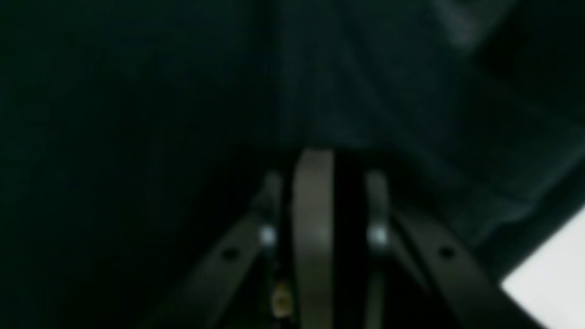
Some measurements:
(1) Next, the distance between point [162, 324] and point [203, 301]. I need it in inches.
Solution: 0.3 inches
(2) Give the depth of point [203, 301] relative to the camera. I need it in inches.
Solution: 2.8 inches
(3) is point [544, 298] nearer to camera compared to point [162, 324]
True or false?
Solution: False
